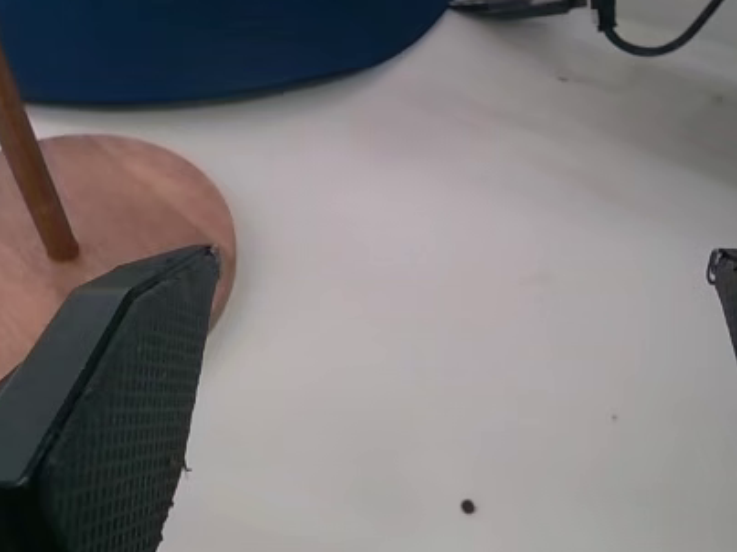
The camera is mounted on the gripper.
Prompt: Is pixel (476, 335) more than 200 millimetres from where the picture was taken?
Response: Yes

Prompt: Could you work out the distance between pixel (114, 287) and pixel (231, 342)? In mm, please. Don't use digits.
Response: Two hundred thirty-five millimetres

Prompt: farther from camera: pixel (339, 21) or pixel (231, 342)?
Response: Pixel (339, 21)

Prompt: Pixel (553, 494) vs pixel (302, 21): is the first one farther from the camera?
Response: No

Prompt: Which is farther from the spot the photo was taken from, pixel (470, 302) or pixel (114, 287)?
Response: Pixel (470, 302)

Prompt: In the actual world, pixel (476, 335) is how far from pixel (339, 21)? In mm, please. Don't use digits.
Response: Two hundred twenty-eight millimetres

